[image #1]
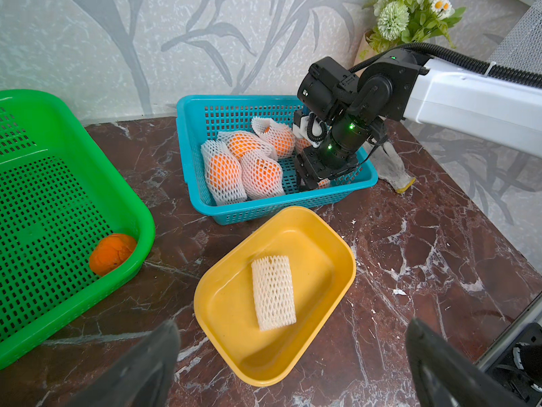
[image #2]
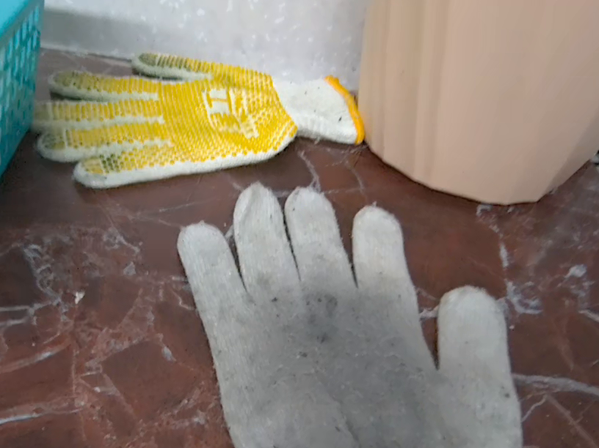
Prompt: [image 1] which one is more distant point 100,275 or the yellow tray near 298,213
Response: The yellow tray near 298,213.

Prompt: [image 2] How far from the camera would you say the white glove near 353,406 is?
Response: That's 20.6 cm.

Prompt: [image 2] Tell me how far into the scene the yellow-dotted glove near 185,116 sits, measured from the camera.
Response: Looks like 34.1 cm.

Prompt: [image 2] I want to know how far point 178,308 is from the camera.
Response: Depth: 23.1 cm.

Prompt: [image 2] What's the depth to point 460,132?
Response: Maybe 31.2 cm.

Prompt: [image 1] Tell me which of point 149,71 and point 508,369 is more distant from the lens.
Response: The farther one is point 149,71.

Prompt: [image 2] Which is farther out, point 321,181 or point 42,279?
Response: Point 321,181 lies farther out.

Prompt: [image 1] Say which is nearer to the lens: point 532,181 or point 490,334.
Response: Point 490,334.

